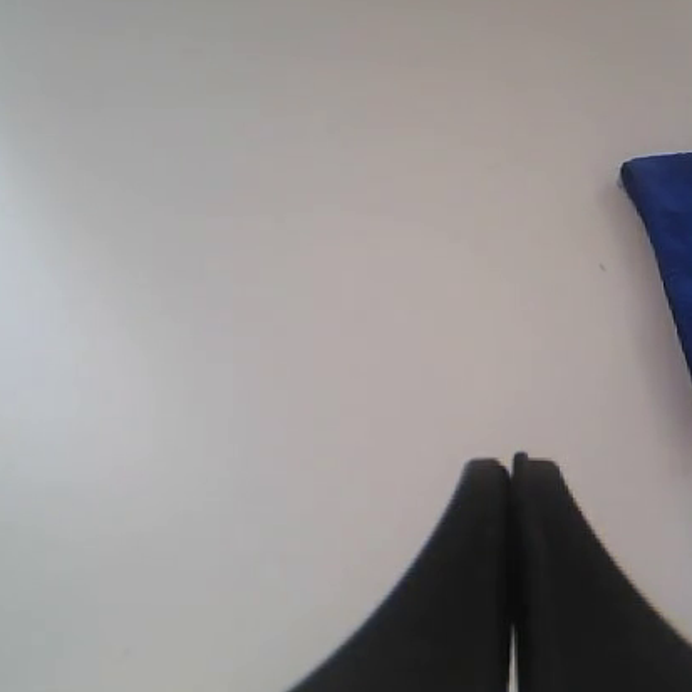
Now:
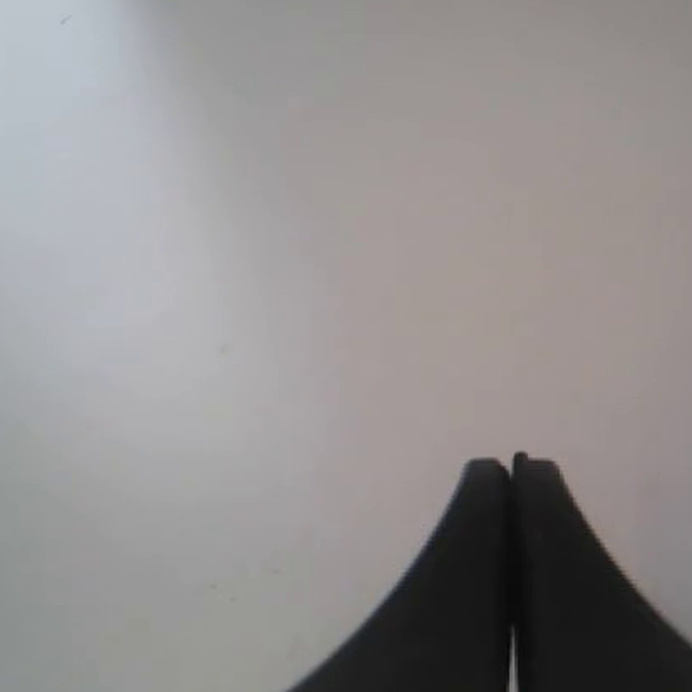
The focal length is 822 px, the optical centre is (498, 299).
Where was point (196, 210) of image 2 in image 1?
[85, 506]
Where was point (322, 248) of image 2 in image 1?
[208, 534]
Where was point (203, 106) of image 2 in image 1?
[72, 372]
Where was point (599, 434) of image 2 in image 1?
out of view
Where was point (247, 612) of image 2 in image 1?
out of view
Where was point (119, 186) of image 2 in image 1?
[7, 488]
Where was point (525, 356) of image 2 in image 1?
hidden
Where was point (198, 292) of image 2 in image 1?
[102, 604]
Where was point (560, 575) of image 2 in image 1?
on the gripper
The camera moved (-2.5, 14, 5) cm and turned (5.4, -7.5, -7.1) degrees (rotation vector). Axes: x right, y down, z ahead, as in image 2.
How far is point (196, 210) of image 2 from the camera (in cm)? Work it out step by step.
Same point in image 1: (85, 506)
Lens distortion: small
With the camera's turn undone = (85, 506) rotated by (-5.4, 7.5, 7.1) degrees = (178, 531)
Disparity in y = 531 - 210 = 321 px
Pixels from centre = 531 - 299 = 232 px
Depth = (focal length * move down - pixels from centre * move ahead) / disparity = (822 * 14 - 232 * 5) / 321 = (11508 - 1160) / 321 = 10348 / 321 = 32.2 cm
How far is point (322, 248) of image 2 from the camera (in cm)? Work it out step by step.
Same point in image 1: (208, 534)
Lens distortion: small
With the camera's turn undone = (208, 534) rotated by (-5.4, 7.5, 7.1) degrees = (287, 578)
Disparity in y = 578 - 248 = 330 px
Pixels from centre = 578 - 299 = 279 px
Depth = (focal length * move down - pixels from centre * move ahead) / disparity = (822 * 14 - 279 * 5) / 330 = (11508 - 1395) / 330 = 10113 / 330 = 30.6 cm
